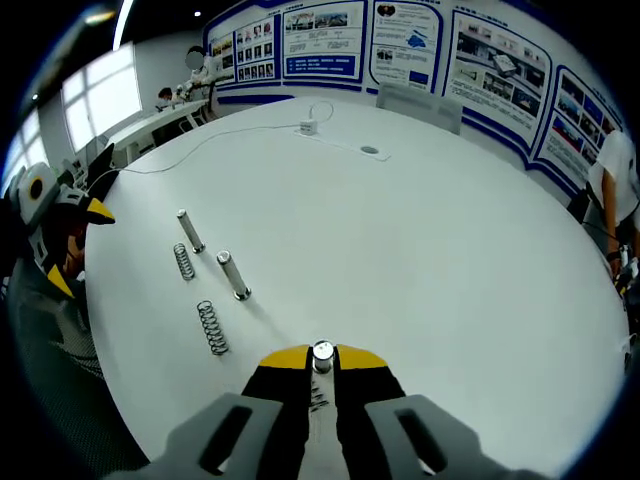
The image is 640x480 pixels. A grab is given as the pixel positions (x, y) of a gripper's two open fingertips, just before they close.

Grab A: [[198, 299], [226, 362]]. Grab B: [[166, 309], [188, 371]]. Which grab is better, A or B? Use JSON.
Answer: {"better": "A", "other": "misses"}

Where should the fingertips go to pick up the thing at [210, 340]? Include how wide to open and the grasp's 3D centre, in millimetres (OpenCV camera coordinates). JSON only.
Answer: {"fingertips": [[201, 298], [221, 363]], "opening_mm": 71, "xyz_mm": [-104, 74, 161]}

